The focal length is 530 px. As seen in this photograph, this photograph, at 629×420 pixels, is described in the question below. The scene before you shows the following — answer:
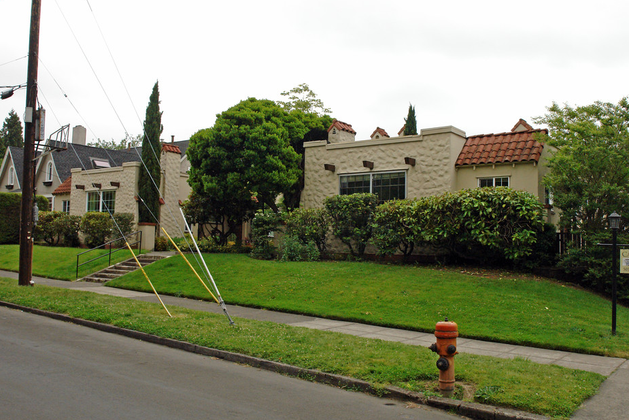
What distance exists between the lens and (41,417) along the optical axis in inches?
210

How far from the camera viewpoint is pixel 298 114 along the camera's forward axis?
22.8 metres

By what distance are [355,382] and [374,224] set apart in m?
10.6

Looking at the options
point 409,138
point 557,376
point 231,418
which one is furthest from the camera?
point 409,138

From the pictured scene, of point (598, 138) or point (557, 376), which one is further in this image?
point (598, 138)

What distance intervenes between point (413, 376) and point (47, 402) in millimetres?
4395

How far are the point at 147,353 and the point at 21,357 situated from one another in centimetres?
179

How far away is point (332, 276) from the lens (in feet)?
50.9

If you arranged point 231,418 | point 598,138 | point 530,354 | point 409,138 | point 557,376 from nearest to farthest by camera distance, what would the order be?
point 231,418 < point 557,376 < point 530,354 < point 598,138 < point 409,138

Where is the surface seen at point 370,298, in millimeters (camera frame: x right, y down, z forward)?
(1404, 2217, 13286)

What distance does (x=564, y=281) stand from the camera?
47.9 ft

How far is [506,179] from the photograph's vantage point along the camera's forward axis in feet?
56.9

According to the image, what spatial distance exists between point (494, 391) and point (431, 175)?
12578mm

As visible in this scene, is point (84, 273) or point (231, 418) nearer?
point (231, 418)

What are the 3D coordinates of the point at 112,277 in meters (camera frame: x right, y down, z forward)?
(-7.06, 2.35, 18.62)

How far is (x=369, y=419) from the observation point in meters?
5.79

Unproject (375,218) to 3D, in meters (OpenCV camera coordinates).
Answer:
(2.02, 0.29, 17.53)

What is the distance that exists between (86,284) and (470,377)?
574 inches

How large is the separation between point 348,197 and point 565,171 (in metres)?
6.94

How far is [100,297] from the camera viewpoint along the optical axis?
45.5ft

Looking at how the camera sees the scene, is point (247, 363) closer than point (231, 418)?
No

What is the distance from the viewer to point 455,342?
261 inches

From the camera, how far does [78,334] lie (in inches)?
391
